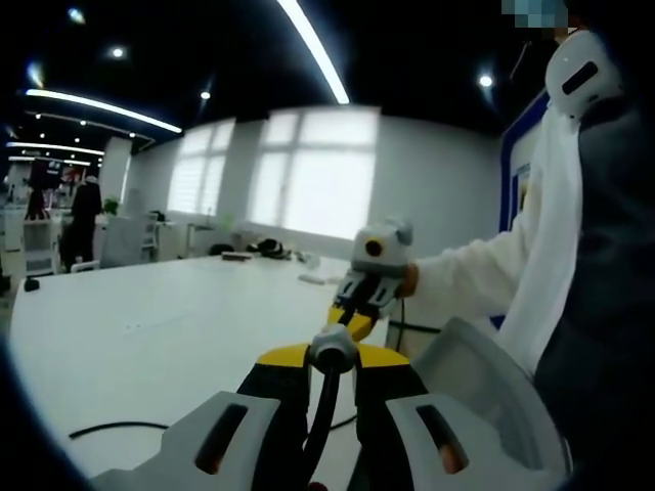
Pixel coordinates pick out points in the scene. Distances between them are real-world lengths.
I want to know how far pixel column 260, row 282 is from pixel column 340, row 127.
2.32 m
How far is pixel column 479, row 219 from pixel column 452, row 381?
2.50 m
So how far is pixel column 416, row 175 from pixel column 351, row 169?
0.78 m
Determine the additional camera distance of pixel column 351, row 169 over pixel column 452, row 381.
2.27 m
What's the z-distance of pixel column 479, row 219 from the camera?
2.10 m
What distance separates pixel column 416, row 175 from the camera?
2.29 m
